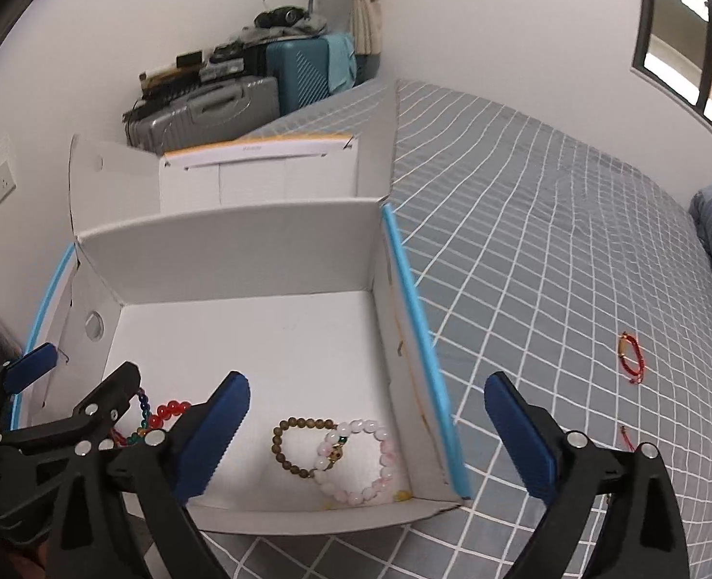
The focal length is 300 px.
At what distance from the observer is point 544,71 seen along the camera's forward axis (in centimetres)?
67.0

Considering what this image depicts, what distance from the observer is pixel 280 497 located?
0.635 feet

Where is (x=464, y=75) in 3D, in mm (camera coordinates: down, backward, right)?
(-809, -853, 394)

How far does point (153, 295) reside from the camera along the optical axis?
29.5 centimetres

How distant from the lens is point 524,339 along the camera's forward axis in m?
0.300

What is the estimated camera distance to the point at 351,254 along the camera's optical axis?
0.948ft

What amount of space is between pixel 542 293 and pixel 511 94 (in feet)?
2.958

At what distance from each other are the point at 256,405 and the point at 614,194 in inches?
39.17

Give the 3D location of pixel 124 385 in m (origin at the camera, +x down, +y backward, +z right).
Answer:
(0.048, -0.112, -0.119)

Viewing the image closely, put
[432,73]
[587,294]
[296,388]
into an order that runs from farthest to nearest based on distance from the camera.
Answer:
[432,73] > [587,294] > [296,388]

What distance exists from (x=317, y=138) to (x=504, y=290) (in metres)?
0.361

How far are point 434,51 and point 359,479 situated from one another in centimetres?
127.5

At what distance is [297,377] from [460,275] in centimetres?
23.4

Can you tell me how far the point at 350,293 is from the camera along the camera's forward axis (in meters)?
0.330

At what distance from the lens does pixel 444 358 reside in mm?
283

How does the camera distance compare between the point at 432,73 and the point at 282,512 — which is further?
the point at 432,73

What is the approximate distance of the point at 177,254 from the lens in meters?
0.258

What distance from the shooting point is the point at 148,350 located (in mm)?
268

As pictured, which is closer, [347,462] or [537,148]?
[347,462]

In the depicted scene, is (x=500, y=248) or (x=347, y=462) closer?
(x=347, y=462)

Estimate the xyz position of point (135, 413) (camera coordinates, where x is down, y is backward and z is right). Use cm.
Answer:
(12.3, -22.1, -22.6)

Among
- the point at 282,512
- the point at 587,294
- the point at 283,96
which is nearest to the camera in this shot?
the point at 282,512

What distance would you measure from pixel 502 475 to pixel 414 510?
13.2cm
